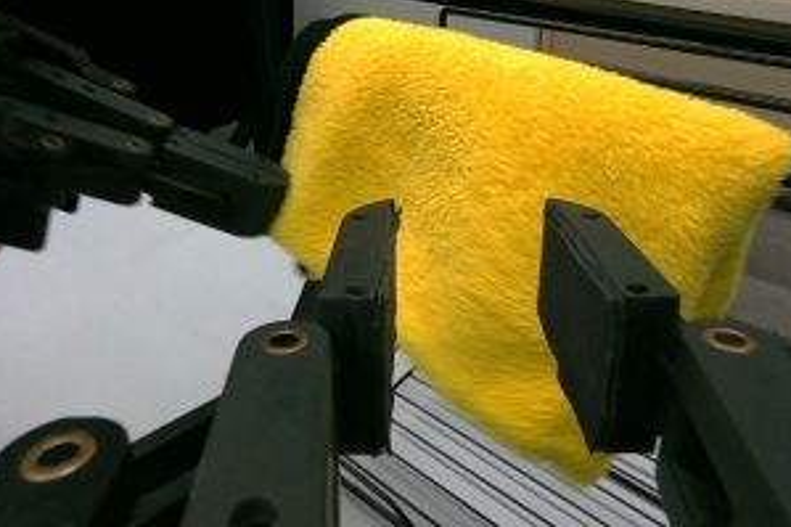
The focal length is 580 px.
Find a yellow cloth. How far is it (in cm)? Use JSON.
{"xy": [456, 123], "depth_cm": 15.6}
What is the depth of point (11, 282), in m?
0.51
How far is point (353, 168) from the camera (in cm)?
17.7
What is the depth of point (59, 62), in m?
0.20
